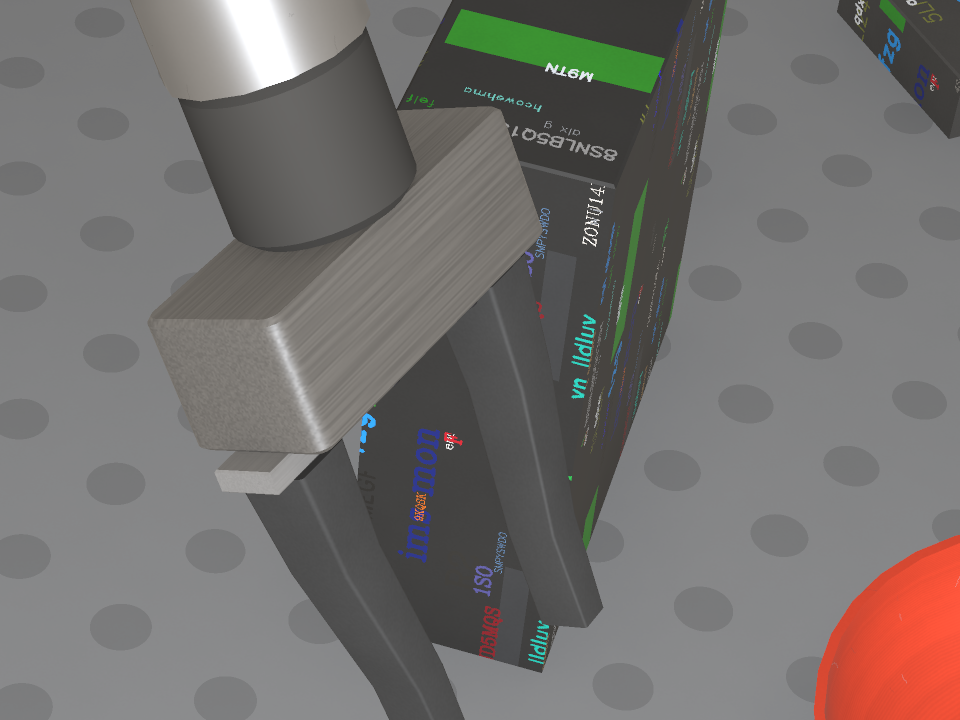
camera range to the point at (631, 255) = 815 millimeters
camera range to the point at (838, 607) = 899 millimeters
camera range to the point at (303, 681) = 859 millimeters
camera range to the point at (220, 245) = 996 millimeters
